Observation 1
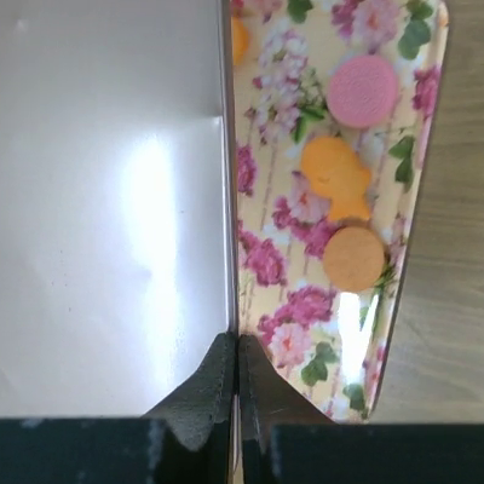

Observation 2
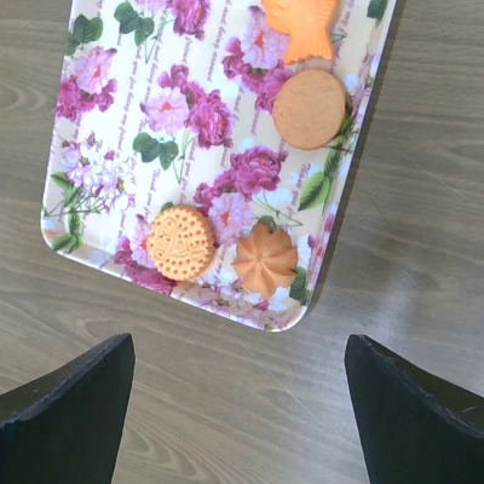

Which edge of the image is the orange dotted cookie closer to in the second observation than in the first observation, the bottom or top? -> top
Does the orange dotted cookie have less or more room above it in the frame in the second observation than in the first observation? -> less
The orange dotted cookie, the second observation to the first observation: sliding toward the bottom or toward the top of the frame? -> toward the bottom
